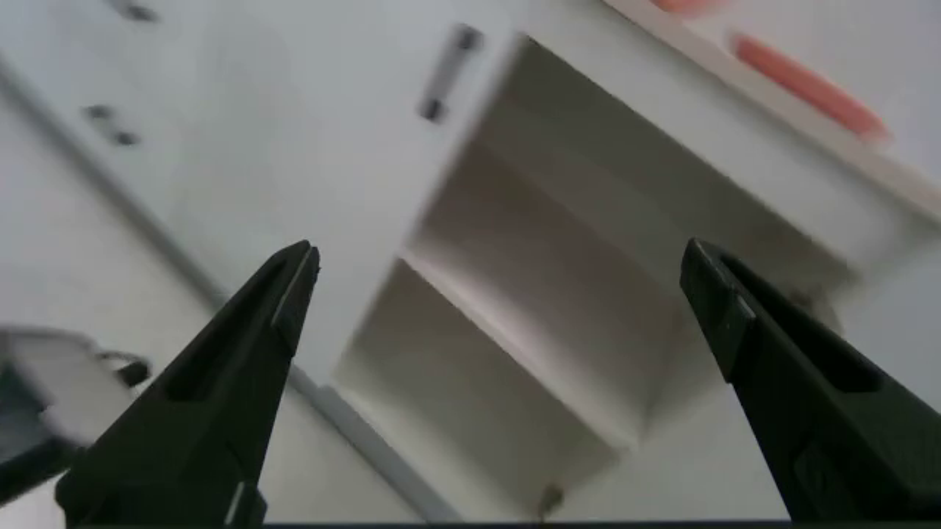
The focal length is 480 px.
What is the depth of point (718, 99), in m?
0.391
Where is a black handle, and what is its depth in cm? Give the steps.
Location: (465, 38)
Opposite edges: (426, 118), (472, 28)
Apparent size = sqrt((472 - 426)**2 + (118 - 28)**2) = 101 px
Physical size ~ 10.5 cm
Depth = focal length * physical size / apparent size = 480 * 10.5 / 101 = 49.9 cm
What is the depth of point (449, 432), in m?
0.748
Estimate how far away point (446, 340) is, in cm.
85.8
